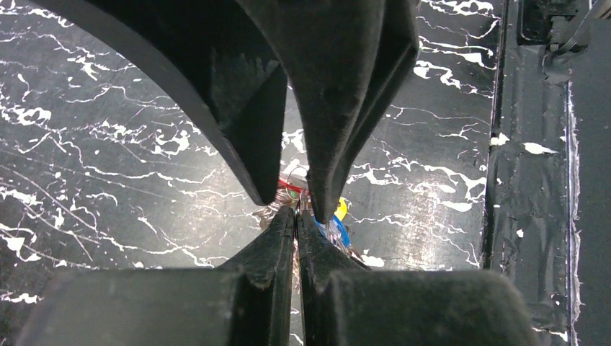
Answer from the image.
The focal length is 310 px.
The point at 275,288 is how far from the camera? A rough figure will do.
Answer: The point at 275,288 sits about 0.06 m away.
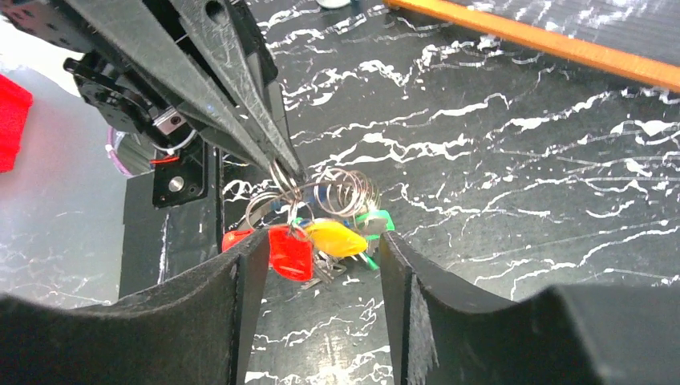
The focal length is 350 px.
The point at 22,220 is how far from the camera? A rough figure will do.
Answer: The point at 22,220 sits about 0.46 m away.
